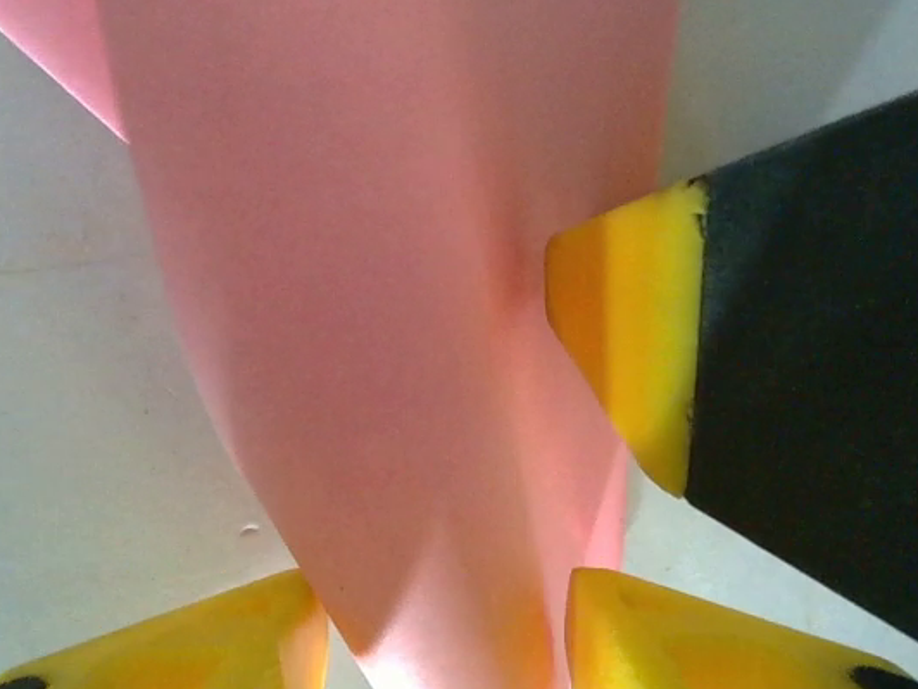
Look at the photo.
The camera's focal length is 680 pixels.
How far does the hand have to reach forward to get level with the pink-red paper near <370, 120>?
1.0 in
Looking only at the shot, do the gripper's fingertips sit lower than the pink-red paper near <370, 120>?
yes
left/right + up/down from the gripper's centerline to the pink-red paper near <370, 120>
left 0.4 in, then up 2.4 in
